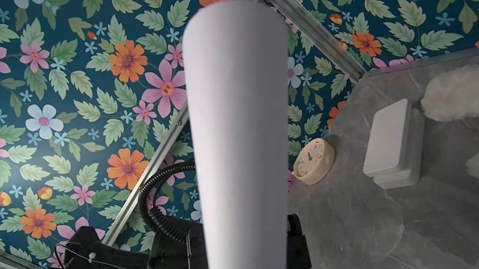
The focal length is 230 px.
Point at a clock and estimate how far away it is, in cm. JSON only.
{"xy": [313, 164], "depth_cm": 62.2}
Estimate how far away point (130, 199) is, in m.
0.682
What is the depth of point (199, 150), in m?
0.051
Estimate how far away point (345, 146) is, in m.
0.597
